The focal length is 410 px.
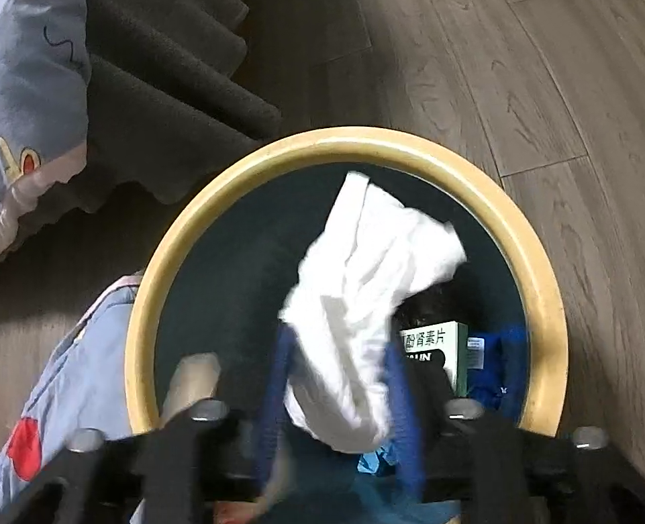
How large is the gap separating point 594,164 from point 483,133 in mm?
149

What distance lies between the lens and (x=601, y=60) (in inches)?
16.69

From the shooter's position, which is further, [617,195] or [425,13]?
[425,13]

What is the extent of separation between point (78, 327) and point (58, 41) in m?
0.249

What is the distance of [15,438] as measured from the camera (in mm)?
331

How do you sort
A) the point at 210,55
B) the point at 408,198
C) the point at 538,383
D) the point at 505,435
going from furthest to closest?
the point at 210,55
the point at 408,198
the point at 538,383
the point at 505,435

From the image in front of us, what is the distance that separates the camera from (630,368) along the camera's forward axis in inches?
12.93

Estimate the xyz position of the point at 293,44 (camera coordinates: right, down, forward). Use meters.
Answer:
(-0.056, -0.399, 0.685)

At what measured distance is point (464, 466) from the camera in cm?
7.0

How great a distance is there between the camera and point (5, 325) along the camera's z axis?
89.0 centimetres

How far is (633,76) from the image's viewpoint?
1.302 feet

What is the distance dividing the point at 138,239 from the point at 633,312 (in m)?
0.756

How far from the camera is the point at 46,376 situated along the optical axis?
335 mm

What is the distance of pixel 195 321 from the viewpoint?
0.290 metres

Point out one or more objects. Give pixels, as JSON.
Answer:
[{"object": "crumpled white tissue", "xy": [362, 305]}]

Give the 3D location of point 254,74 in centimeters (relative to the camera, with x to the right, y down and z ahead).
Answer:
(-13.0, -34.6, 70.3)

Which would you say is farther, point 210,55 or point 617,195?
point 210,55

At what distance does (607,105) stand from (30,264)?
4.097ft
